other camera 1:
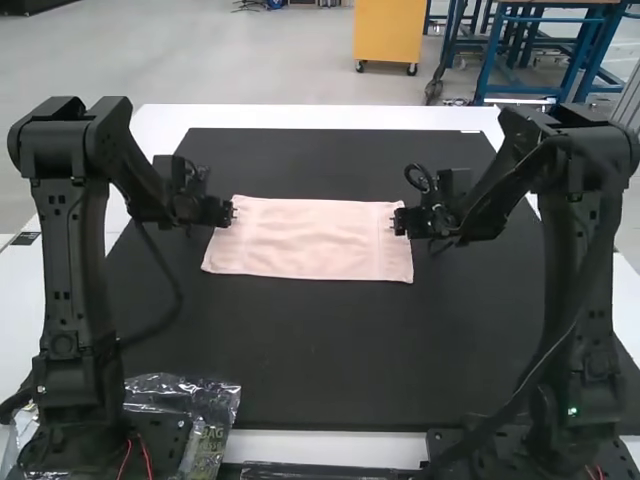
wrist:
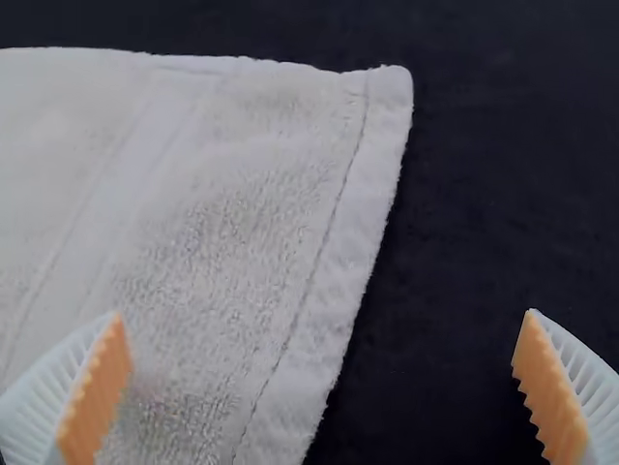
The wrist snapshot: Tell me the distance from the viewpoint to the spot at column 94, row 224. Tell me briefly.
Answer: I'd estimate 15.0 cm.
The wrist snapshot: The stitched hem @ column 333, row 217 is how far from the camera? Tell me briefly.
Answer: 14.4 cm from the camera.
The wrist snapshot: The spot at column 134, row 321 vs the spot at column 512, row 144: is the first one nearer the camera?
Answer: Yes.
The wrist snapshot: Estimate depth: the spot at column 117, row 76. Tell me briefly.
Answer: It's about 18.8 cm away.
